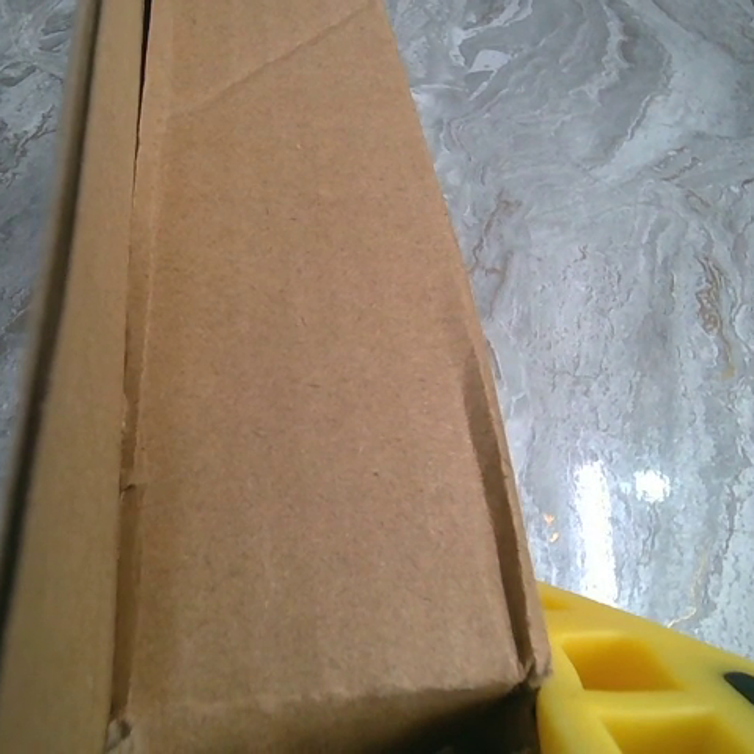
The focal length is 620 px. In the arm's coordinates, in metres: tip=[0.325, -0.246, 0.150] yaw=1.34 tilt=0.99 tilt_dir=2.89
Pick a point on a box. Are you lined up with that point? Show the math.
Box: at (297, 393)
Spot straight below the gripper: (313, 609)
Offset right in the image ≈ -0.003 m
Offset up in the image ≈ 0.018 m
Image right, in the arm's axes = (cos(yaw), sin(yaw)) = (cos(1.34), sin(1.34)) = (0.229, 0.973)
Image up, in the arm's axes = (-sin(yaw), cos(yaw)) = (-0.973, 0.229)
Move = offset right · image right + offset up · image up = -0.003 · (0.229, 0.973) + 0.018 · (-0.973, 0.229) = (-0.018, 0.001) m
Target = tip + move = (0.325, -0.246) + (-0.018, 0.001) = (0.307, -0.245) m
Length of the move = √((-0.018)² + 0.001²) = 0.018 m
Lined up (within 0.02 m)? 0.018 < 0.02, so yes
